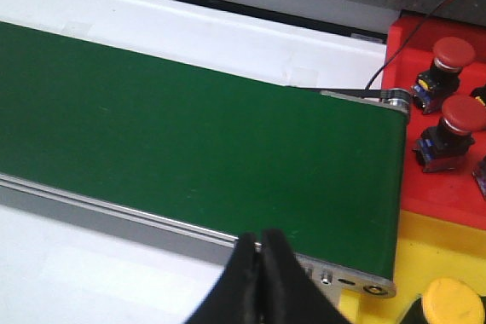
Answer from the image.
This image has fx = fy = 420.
Prompt: Find the gripper-frame vertical offset from the pointing axis to the small red-capped push button at x=455, y=53. [inches]
Response: up 0.7

Prompt: Find the gripper-frame vertical offset from the pointing axis to the yellow button at x=453, y=309. [inches]
Response: down 4.5

Prompt: The yellow button at x=453, y=309: how far in front of the fingers, along the direction the hand points, in inches? Number only.
Response: 4.5

Prompt: What's the left-right separation from the fingertips to the yellow button at x=453, y=309, in inches?
Response: right 4.6

Prompt: Need to know: does aligning with the red plastic tray at x=449, y=196 require a leftward move of the jaws? True or false?
Response: False

Prompt: How far is the yellow tray at x=436, y=247 from the end of the gripper fingers, in inches? Number only.
Response: 11.7

